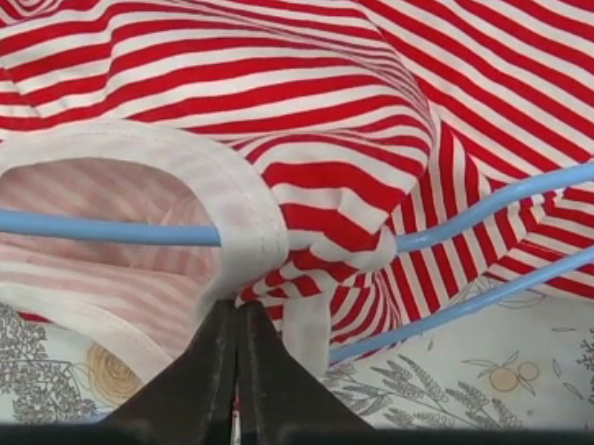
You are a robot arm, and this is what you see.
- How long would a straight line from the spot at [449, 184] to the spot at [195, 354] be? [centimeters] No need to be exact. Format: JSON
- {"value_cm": 14}
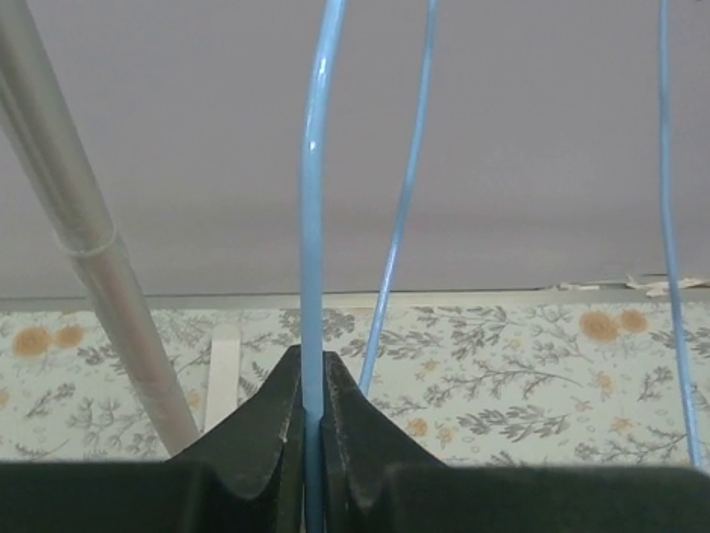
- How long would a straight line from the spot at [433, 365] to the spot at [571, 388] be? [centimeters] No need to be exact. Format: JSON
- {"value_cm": 14}
